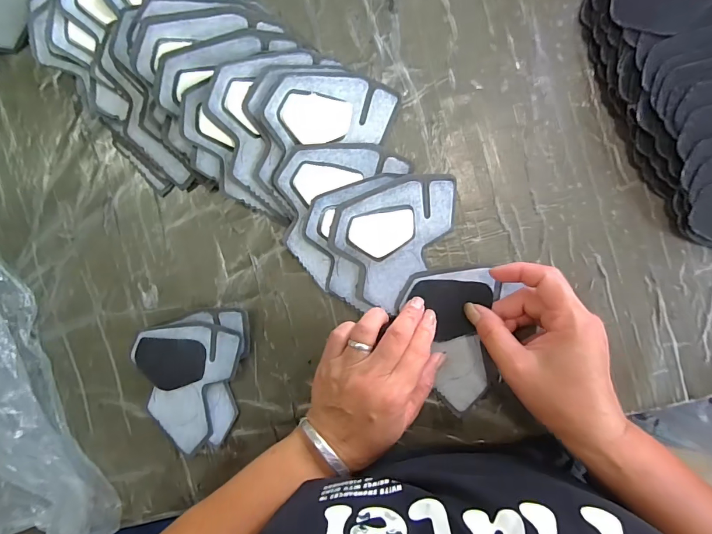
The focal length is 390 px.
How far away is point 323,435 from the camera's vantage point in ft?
0.976

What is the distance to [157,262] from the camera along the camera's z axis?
0.358 meters

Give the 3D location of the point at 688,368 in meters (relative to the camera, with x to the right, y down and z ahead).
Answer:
(0.272, 0.084, 0.334)

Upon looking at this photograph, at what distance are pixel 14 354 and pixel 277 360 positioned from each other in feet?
0.805

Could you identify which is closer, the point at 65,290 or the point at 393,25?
the point at 393,25

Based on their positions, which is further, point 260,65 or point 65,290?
point 65,290

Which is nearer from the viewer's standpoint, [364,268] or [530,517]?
[530,517]

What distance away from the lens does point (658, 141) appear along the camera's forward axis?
1.000 feet

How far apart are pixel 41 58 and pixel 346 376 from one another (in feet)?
1.148

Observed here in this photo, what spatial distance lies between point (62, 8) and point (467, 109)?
324 mm

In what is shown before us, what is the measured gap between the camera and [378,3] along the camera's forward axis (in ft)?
1.077

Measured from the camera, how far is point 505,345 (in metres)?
0.290

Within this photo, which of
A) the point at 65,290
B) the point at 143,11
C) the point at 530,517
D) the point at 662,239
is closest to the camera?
the point at 530,517

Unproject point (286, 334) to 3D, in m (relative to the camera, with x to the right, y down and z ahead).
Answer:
(-0.064, 0.061, 0.350)

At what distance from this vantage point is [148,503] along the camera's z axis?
36.3cm

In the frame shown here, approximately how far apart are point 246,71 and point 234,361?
0.766 feet

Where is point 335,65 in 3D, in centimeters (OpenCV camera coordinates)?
(-1.7, -15.6, 31.2)

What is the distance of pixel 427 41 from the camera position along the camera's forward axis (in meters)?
0.329

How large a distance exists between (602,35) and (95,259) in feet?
1.518

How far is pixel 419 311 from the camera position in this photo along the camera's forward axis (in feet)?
1.053

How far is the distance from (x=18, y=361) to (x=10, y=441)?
0.228 feet

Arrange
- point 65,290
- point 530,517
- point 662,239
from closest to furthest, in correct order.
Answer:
point 530,517 < point 662,239 < point 65,290

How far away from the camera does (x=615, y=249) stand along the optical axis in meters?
0.331
